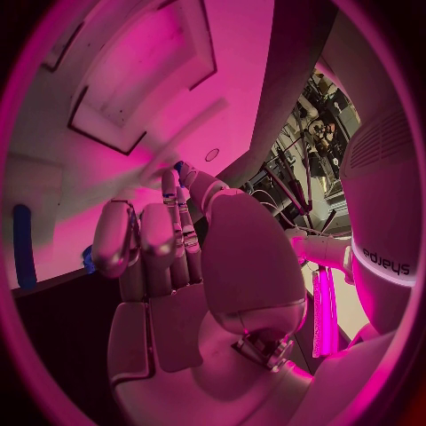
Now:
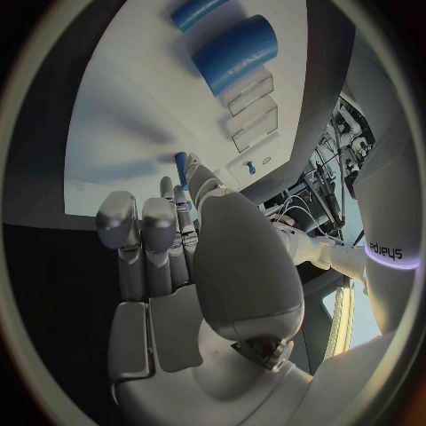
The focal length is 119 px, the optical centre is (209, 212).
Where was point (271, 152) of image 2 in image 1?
[218, 139]
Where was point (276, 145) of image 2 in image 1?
[227, 127]
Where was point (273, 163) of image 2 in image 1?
[227, 157]
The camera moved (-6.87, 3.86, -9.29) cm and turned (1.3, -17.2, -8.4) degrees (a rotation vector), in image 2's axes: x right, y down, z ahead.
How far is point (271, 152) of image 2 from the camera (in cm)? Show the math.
Match in image 1: (218, 139)
Lens distortion: too large to triangulate
Estimated depth ≈ 22.2 cm
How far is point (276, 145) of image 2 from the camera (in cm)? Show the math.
Match in image 1: (227, 127)
Lens distortion: too large to triangulate
Estimated depth ≈ 20.8 cm
